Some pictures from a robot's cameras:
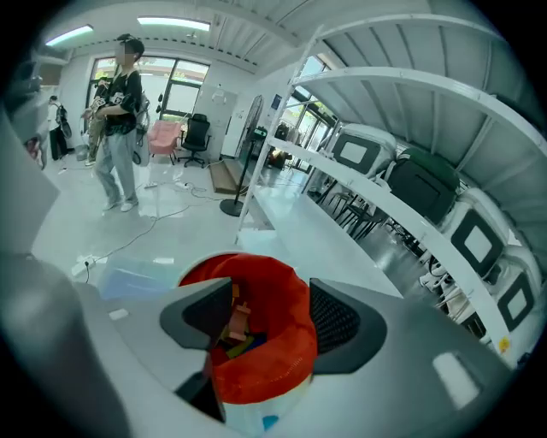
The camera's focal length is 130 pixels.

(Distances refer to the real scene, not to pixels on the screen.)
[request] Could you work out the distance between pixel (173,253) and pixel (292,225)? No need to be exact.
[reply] Looks like 1.0 m.
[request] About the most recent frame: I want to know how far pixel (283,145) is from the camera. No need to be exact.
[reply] 0.7 m.
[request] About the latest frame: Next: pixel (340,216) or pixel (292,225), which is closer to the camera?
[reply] Pixel (292,225), by the look of it.
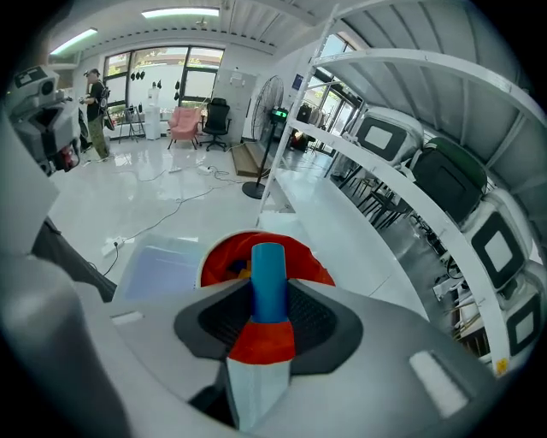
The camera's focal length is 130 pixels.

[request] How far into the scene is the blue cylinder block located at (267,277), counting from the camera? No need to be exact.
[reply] 0.1 m, roughly.
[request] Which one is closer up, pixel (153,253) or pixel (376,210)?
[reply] Pixel (153,253).
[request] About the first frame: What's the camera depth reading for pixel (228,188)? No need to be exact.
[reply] Maybe 2.0 m.
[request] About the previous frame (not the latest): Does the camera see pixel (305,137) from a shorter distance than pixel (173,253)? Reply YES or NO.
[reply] NO
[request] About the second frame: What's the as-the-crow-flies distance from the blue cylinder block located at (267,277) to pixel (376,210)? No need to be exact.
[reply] About 2.7 m apart.
